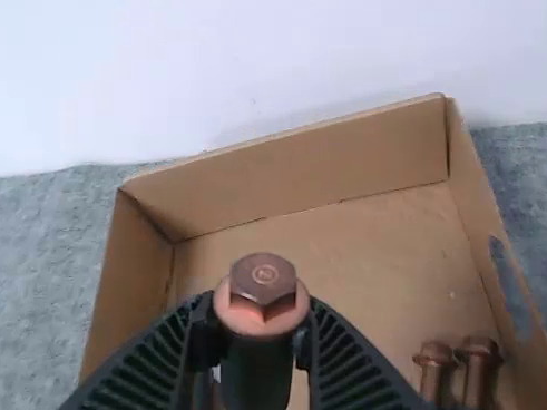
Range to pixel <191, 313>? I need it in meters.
About 0.12 meters
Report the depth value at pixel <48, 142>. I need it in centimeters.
About 42 centimeters
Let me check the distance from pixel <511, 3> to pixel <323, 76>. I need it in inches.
About 4 inches
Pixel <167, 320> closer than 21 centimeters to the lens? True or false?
True
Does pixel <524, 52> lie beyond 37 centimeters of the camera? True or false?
False
